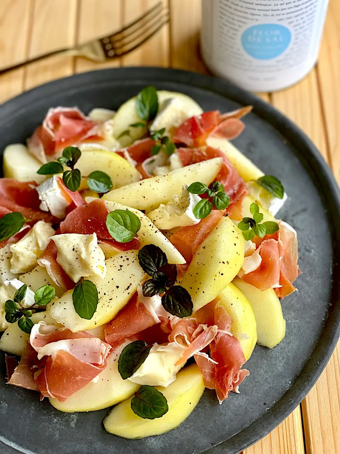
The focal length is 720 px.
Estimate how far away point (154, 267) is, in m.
0.403
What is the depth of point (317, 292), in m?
0.457
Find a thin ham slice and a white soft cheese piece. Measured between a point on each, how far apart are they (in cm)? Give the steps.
Thin ham slice: at (221, 354), depth: about 40.7 cm
White soft cheese piece: at (159, 366), depth: about 39.8 cm
Difference in the image plane: about 3.5 cm
Depth difference = 40.7 - 39.8 = 0.9 cm
Total distance = sqrt(difference in the image plane^2 + depth difference^2) = sqrt(3.5^2 + 0.9^2) = 3.6 cm
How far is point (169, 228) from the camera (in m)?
0.429
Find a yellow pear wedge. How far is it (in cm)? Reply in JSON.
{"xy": [164, 186], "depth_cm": 44.0}
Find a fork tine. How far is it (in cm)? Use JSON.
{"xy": [140, 32], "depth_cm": 59.0}
